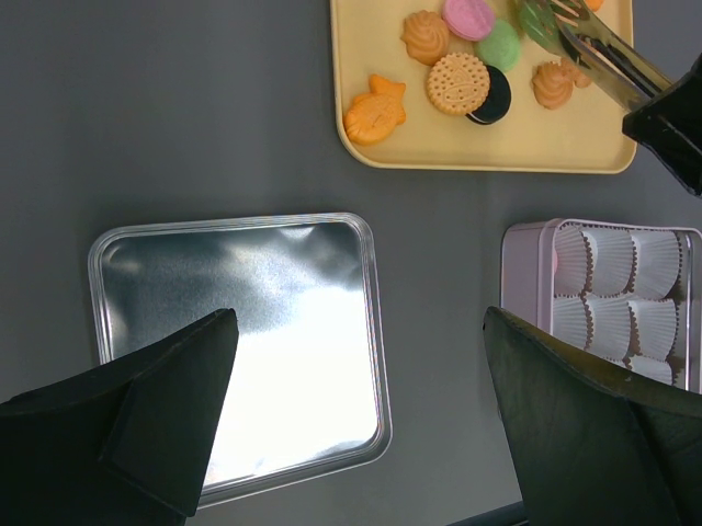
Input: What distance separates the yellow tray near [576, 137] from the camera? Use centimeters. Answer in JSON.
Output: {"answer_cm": 40.2}
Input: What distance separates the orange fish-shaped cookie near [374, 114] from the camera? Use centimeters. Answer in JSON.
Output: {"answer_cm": 30.8}
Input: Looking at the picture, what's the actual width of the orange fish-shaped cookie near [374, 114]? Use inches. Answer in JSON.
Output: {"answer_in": 1.5}
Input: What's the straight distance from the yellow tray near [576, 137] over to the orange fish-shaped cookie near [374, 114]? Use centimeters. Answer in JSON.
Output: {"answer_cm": 21.7}
